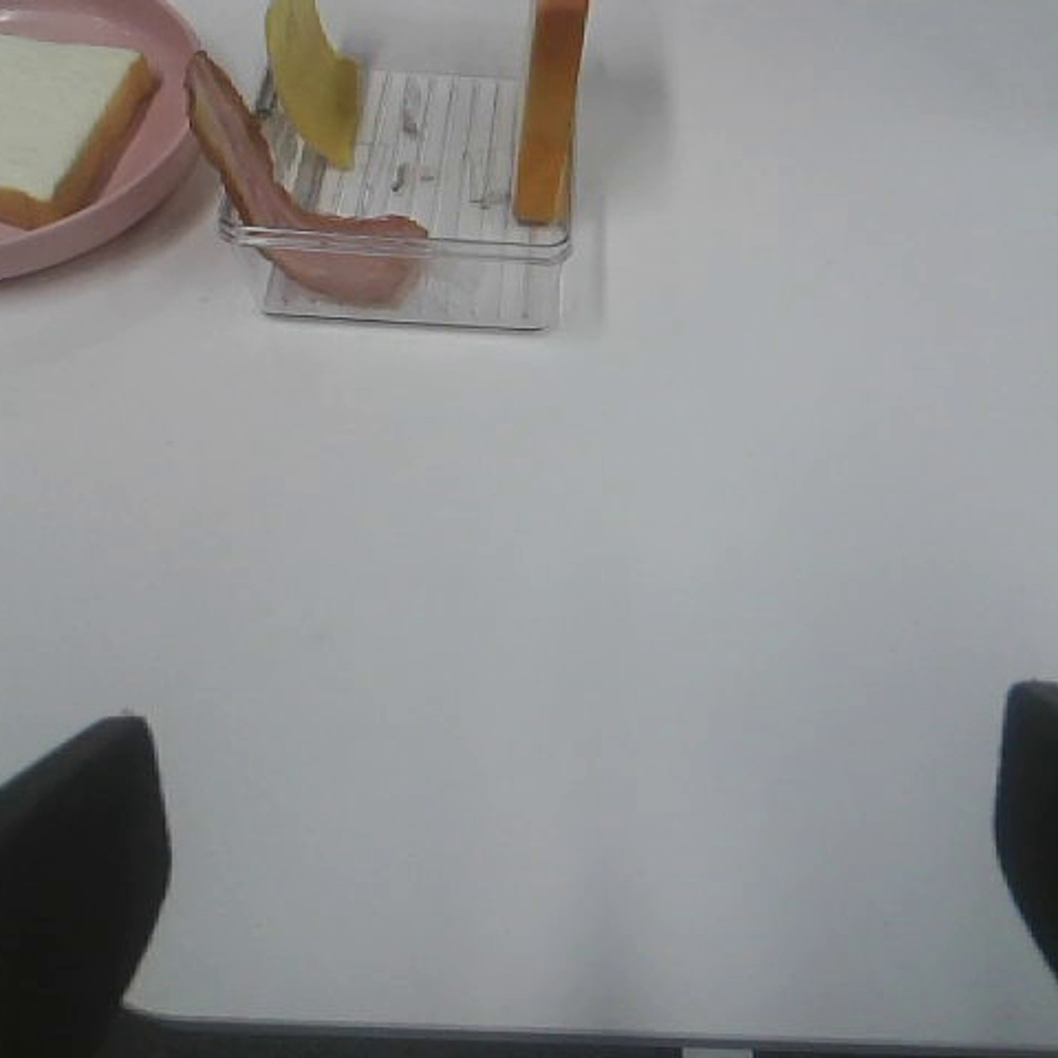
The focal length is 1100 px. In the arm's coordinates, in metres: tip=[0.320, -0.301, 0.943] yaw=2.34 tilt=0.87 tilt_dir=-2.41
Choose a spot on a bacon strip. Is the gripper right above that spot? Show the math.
Bacon strip: pixel (378, 276)
Spot straight below the gripper: (508, 974)
Gap right in the image ≈ -0.057 m
Gap up in the image ≈ 0.253 m
Image right, in the arm's axes = (cos(yaw), sin(yaw)) = (cos(2.34), sin(2.34)) = (-0.696, 0.718)
Image up, in the arm's axes = (-sin(yaw), cos(yaw)) = (-0.718, -0.696)
Move = gap right × image right + gap up × image up = -0.057 × (-0.696, 0.718) + 0.253 × (-0.718, -0.696) = (-0.142, -0.217) m
Goal = tip + move = (0.320, -0.301) + (-0.142, -0.217) = (0.178, -0.518) m
Distance to move = √((-0.142)² + (-0.217)²) = 0.259 m
Lined up (within 0.02 m)? 0.259 ≥ 0.02, so no
